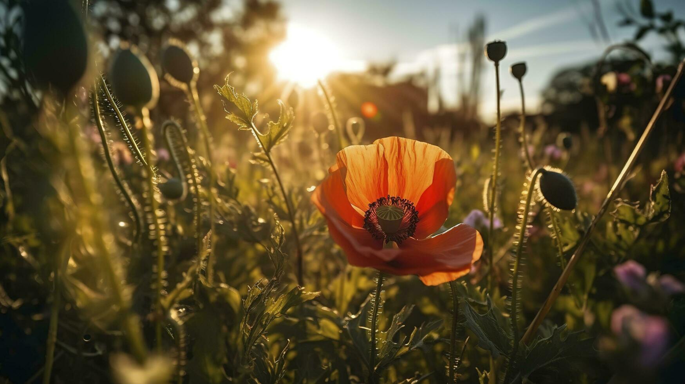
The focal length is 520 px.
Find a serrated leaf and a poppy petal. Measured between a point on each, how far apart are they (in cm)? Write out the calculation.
Serrated leaf: at (487, 329), depth ≈ 21.4 cm
Poppy petal: at (440, 254), depth ≈ 19.7 cm
Difference across the image ≈ 4.0 cm
Depth difference = 21.4 - 19.7 = 1.7 cm
Straight-line distance = √(difference across the image² + depth difference²) = √(4.0² + 1.7²) = 4.3 cm
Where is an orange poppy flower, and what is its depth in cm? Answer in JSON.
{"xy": [396, 210], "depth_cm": 21.3}
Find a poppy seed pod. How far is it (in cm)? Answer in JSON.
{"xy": [133, 78], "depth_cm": 17.3}
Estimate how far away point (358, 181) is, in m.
0.24
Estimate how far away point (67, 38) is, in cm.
13.6
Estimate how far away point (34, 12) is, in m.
0.13
